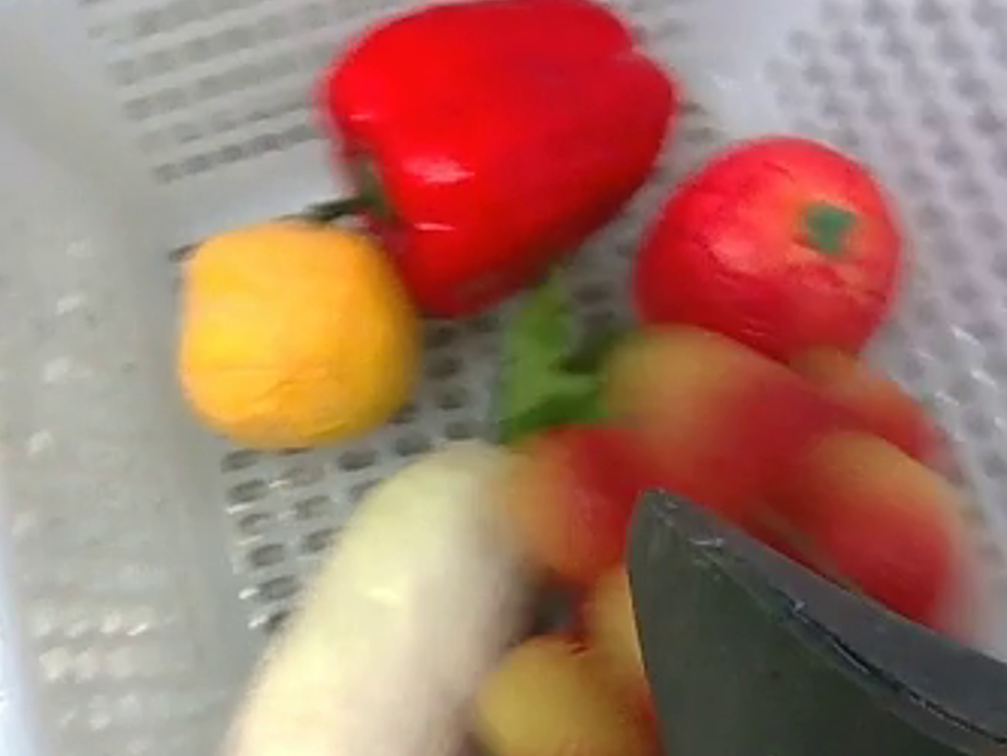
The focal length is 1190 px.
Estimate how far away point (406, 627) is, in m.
0.257
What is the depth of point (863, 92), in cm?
31.2
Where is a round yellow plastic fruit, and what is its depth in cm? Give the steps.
Location: (300, 328)
Opposite edges: (182, 335), (415, 335)
Apparent size = 415 - 182 = 233 px
Actual size ~ 5.9 cm
Depth = focal length * actual size / apparent size = 1190 * 5.9 / 233 = 30.1 cm
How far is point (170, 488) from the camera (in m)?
0.328
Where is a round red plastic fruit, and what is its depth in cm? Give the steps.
Location: (772, 252)
Opposite edges: (659, 212), (895, 277)
Apparent size = sqrt((895 - 659)**2 + (277 - 212)**2) = 245 px
Actual size ~ 5.8 cm
Depth = focal length * actual size / apparent size = 1190 * 5.8 / 245 = 28.2 cm
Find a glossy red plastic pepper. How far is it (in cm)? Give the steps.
Location: (497, 122)
Opposite edges: (360, 212), (634, 46)
Apparent size = sqrt((634 - 360)**2 + (212 - 46)**2) = 320 px
Actual size ~ 8.3 cm
Depth = focal length * actual size / apparent size = 1190 * 8.3 / 320 = 30.9 cm
